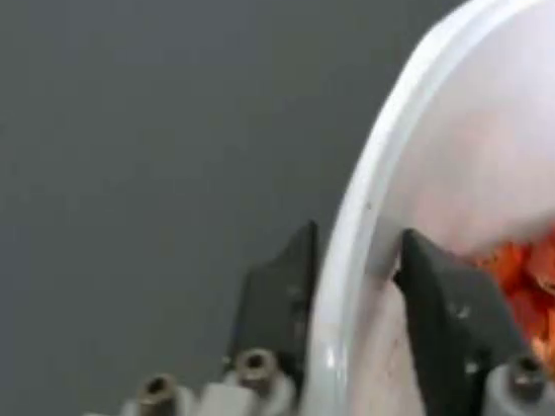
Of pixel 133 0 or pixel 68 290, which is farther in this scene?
pixel 133 0

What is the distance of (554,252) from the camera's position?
179mm

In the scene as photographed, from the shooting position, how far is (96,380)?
0.176 meters

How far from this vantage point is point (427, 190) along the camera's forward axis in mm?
149

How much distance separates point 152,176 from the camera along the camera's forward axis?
0.713ft

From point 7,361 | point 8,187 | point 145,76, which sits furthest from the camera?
point 145,76

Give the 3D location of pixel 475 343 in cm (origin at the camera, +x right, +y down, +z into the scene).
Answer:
(3.7, 1.9, 8.7)

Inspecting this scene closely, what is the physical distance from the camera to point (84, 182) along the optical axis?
0.213 meters

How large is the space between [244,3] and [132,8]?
0.186 feet

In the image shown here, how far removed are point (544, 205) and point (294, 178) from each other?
0.104m

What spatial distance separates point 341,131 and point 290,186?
0.036 metres

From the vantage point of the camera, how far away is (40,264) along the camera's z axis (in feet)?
0.638

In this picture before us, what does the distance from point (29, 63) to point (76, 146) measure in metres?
0.045

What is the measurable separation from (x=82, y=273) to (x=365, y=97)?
14.4cm

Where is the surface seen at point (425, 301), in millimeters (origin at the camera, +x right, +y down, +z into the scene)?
(34, 16, 109)

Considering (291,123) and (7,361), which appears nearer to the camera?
(7,361)

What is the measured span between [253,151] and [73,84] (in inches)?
3.37

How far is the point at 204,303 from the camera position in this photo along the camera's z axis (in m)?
0.192

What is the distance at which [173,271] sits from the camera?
19.8cm

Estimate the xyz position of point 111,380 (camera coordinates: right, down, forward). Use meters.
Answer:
(-0.058, 0.046, 0.176)

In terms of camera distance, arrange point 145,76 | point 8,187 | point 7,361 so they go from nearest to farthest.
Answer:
point 7,361
point 8,187
point 145,76

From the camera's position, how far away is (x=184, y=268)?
19.8cm
